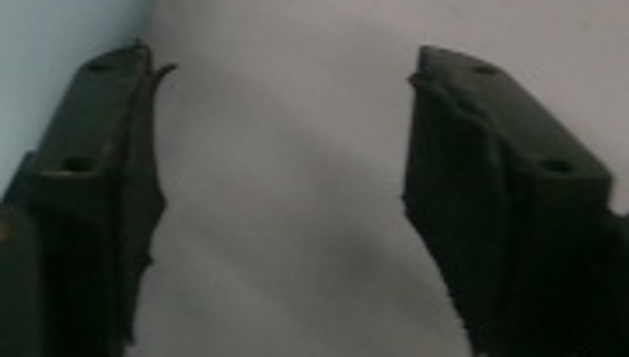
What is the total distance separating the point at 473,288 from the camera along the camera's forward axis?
0.288 feet

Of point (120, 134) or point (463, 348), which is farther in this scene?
point (463, 348)

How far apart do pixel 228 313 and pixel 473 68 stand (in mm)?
54

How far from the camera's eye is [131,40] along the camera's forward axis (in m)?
0.101

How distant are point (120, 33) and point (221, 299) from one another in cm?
4.7

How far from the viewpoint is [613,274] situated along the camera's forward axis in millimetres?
74

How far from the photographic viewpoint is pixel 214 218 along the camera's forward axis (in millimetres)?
125

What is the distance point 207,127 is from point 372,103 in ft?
0.092

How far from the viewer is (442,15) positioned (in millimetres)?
132

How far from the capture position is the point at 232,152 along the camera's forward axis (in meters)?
0.126

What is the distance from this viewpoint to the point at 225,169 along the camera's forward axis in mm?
126

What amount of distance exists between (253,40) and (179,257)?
0.127ft

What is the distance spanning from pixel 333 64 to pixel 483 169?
0.052 metres

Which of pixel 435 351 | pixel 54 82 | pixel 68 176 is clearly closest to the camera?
pixel 68 176

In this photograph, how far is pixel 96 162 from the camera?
0.240 ft

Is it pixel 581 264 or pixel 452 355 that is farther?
pixel 452 355

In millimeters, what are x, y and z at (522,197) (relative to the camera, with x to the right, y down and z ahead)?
(20, 2, 78)

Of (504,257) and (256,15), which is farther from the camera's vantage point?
(256,15)

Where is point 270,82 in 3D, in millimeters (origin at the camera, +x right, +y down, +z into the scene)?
(-8, -16, 129)

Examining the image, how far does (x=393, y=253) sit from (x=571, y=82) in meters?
0.042

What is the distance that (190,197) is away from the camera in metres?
0.125

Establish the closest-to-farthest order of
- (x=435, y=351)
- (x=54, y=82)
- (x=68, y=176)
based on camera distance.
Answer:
(x=68, y=176), (x=54, y=82), (x=435, y=351)

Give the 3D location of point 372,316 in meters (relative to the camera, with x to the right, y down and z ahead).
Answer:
(0.009, 0.021, 0.124)
